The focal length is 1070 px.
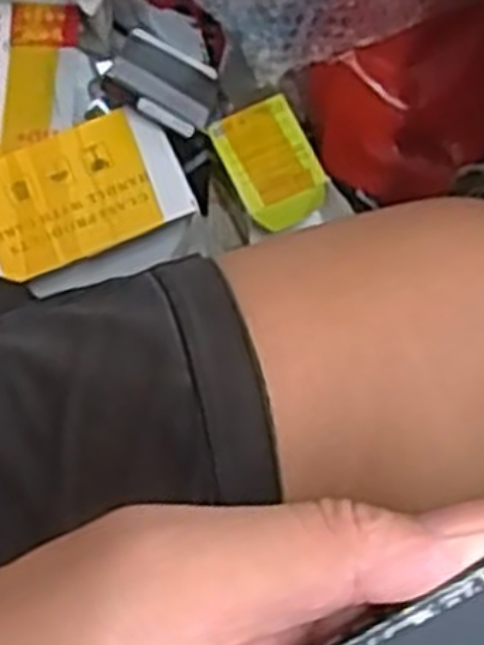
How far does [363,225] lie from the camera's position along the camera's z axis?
0.423 m

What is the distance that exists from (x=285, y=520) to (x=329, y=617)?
0.074 feet

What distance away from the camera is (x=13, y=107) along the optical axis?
1.050 meters

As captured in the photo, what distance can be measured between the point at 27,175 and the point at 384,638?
77.8cm

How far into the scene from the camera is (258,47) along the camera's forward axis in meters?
0.827

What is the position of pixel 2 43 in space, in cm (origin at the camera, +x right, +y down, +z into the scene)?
(-23.3, -26.8, 107.7)

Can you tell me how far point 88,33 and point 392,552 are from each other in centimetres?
95.3

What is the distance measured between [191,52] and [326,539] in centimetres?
93.1

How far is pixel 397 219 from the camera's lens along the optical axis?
0.420 m

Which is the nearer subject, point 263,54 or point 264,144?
point 263,54

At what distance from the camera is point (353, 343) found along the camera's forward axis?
1.251ft

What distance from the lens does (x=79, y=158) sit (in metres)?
0.929

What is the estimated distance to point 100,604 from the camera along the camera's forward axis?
18.5 cm

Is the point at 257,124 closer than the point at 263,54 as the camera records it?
No

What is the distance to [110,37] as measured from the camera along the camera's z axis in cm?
107.4

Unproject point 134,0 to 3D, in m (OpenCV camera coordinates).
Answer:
(-0.101, -0.300, 1.052)

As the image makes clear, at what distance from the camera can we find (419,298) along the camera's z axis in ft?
1.272

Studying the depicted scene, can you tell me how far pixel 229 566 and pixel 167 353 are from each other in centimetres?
19.9

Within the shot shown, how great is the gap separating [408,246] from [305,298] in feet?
0.142

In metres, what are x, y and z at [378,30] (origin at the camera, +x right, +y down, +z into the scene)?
(0.102, -0.216, 0.832)
